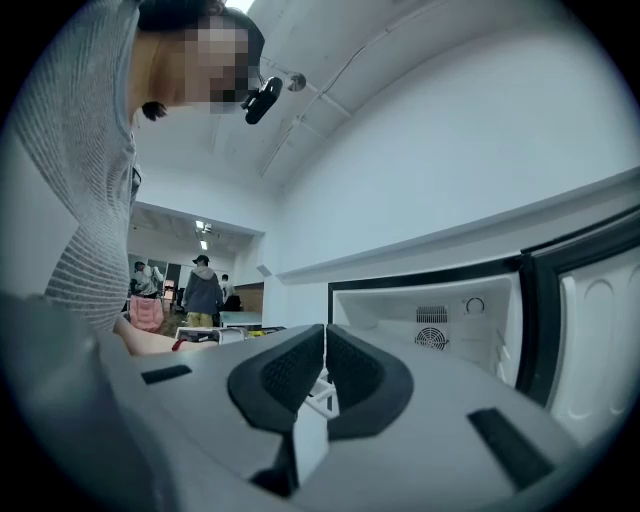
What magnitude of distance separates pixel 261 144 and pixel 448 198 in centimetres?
251.0

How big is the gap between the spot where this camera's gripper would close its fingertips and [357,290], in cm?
25.1

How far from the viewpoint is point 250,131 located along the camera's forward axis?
171.2 cm

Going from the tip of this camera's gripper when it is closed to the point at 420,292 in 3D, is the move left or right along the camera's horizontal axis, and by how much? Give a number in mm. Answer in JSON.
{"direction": "right", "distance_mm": 179}

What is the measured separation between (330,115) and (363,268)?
1740 mm

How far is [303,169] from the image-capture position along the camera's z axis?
82.76 inches

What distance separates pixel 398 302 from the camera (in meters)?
0.45

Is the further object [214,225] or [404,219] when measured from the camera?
[214,225]

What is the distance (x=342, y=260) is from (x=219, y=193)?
84.31 inches

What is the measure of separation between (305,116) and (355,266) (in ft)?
5.84

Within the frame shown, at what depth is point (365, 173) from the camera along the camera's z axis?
1133 mm

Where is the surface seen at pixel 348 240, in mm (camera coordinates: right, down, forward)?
(206, -106, 1198)

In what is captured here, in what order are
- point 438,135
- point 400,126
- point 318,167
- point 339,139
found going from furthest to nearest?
point 318,167, point 339,139, point 400,126, point 438,135

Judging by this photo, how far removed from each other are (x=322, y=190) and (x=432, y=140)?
1.14 metres

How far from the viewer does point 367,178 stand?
1111 mm

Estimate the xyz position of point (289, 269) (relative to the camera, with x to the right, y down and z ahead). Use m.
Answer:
(-0.430, 0.205, 1.933)

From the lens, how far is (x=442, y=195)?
668 millimetres

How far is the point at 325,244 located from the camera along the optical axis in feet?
4.66

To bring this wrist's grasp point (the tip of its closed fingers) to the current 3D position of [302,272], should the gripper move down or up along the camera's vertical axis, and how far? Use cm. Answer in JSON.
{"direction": "down", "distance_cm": 17.8}

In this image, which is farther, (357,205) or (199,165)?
(199,165)

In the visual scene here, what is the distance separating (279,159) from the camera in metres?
2.10

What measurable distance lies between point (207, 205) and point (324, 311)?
2183 millimetres

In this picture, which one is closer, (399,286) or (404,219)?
(399,286)

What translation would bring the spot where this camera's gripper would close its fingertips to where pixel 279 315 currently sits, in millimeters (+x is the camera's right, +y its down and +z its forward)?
(-636, 869, 2019)

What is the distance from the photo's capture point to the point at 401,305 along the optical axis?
0.44 meters

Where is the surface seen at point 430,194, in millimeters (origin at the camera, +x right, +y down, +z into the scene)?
(610, -336, 723)

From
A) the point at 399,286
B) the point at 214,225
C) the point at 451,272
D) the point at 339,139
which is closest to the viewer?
the point at 451,272
